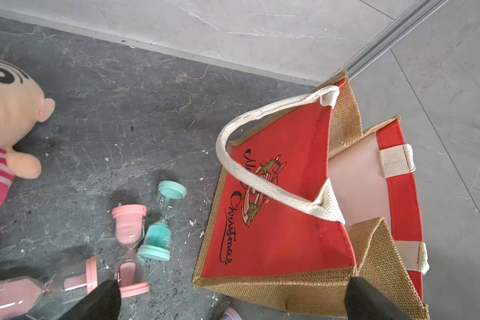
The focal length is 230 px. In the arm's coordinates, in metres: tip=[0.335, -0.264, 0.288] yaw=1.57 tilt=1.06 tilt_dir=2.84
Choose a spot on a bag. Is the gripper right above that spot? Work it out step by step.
Bag: pixel (281, 256)
Going straight down, the gripper lands at: (133, 302)
Error right in the image: about 0.111 m
Error up in the image: about 0.037 m
Image right, in the arm's axes = (cos(yaw), sin(yaw)) = (cos(1.57), sin(1.57)) = (0.001, 1.000)
Image up, in the arm's axes = (-sin(yaw), cos(yaw)) = (-1.000, 0.001)
Move = error right * image right + error up * image up = 0.111 * (0.001, 1.000) + 0.037 * (-1.000, 0.001) = (-0.037, 0.111) m
New position = tip + move = (0.335, -0.264) + (-0.037, 0.111) = (0.298, -0.153) m
Length of the move = sqrt((-0.037)^2 + 0.111^2) = 0.117 m
Lined up (within 0.02 m)? 0.117 >= 0.02, so no
